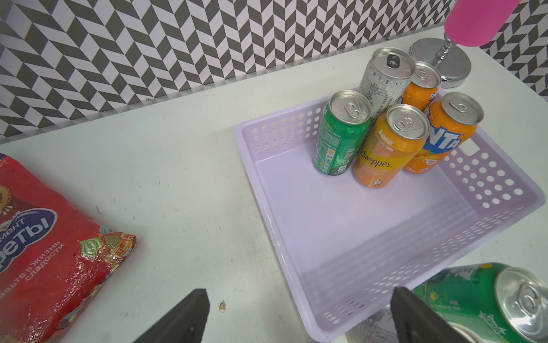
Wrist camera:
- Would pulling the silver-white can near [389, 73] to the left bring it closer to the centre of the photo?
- yes
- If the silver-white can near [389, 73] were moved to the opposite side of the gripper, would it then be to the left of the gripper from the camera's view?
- yes
